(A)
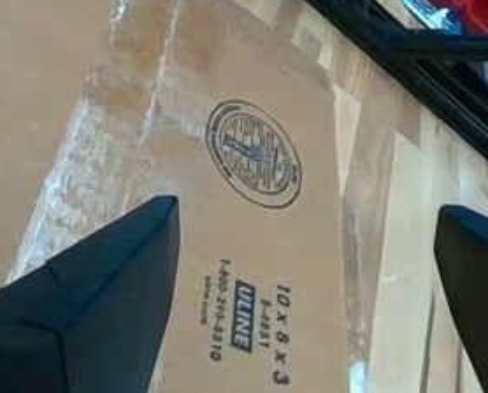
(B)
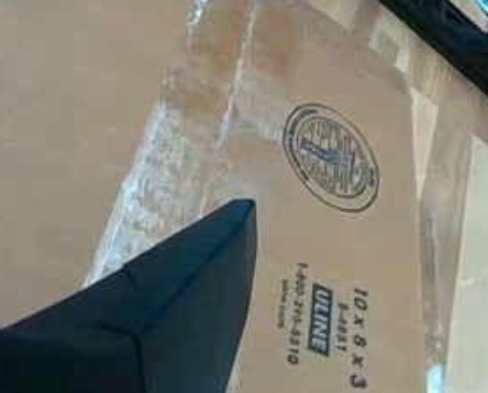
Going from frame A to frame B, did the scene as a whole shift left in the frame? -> no
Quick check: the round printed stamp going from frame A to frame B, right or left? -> right
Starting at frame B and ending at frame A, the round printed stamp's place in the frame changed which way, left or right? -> left
